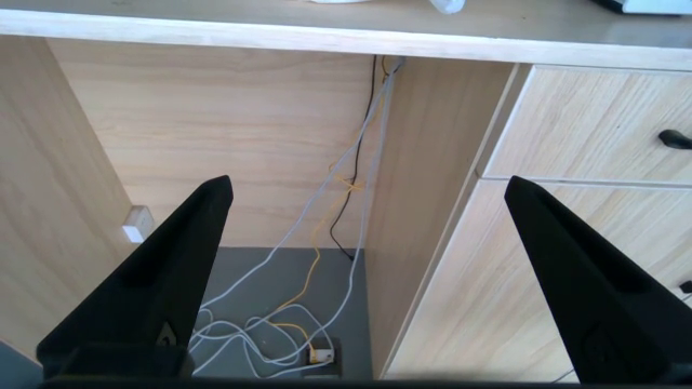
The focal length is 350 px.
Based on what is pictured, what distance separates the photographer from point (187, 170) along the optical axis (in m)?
1.022

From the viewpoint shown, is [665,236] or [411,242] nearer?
[665,236]

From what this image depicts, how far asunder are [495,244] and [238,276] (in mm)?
948

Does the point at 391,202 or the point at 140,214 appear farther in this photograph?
the point at 140,214

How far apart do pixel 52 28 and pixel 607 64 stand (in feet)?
1.281

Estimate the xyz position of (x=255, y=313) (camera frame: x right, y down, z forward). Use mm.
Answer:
(-294, 337, 1128)

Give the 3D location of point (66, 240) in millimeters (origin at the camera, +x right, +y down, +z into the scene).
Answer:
(-663, 80, 840)

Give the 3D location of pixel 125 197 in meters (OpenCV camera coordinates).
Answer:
(-0.667, -0.025, 1.070)

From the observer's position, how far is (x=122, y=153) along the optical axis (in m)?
0.977

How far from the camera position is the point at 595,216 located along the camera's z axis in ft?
1.364

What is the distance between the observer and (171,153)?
0.979m

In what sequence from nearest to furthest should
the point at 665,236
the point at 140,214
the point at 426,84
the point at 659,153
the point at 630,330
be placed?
the point at 630,330, the point at 659,153, the point at 665,236, the point at 426,84, the point at 140,214

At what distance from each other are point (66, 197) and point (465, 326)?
0.911 m

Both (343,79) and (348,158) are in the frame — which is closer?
(343,79)

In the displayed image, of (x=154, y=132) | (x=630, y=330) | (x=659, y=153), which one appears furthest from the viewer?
(x=154, y=132)

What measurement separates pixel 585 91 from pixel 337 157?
2.416ft

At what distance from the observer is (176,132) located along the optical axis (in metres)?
0.930

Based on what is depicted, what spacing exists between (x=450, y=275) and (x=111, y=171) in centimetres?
95.9

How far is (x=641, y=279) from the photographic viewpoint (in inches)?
3.25

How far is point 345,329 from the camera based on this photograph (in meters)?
1.112

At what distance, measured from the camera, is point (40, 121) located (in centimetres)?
75.4

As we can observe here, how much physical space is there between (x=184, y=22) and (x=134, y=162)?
0.909m

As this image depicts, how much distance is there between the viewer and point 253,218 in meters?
1.171
